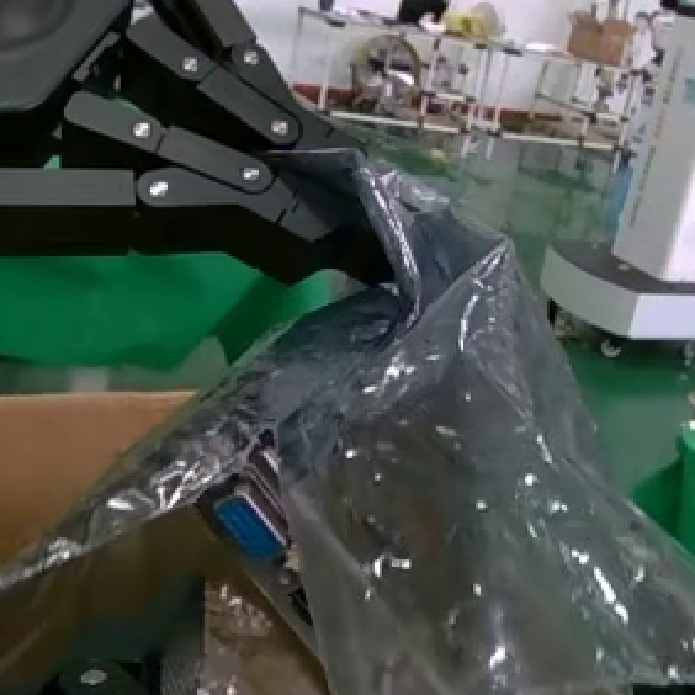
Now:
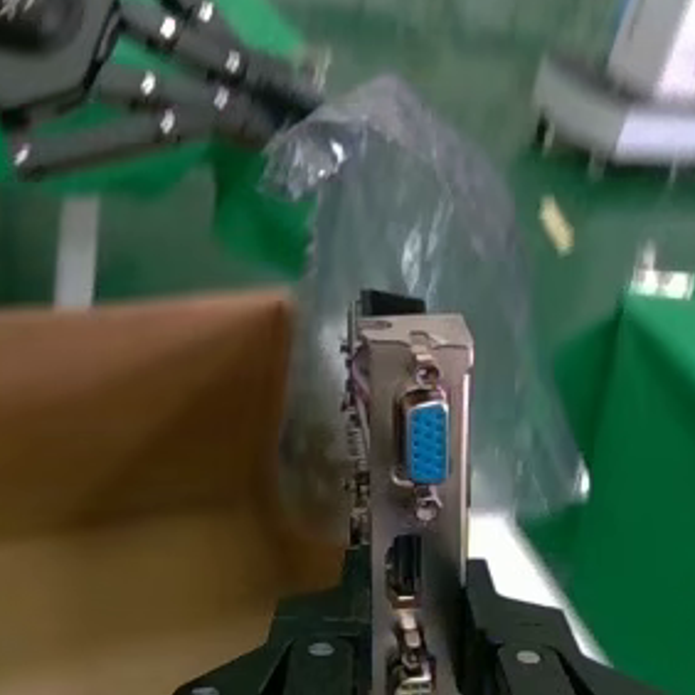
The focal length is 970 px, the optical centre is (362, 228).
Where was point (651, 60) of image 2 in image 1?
[658, 240]
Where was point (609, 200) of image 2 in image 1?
[627, 385]
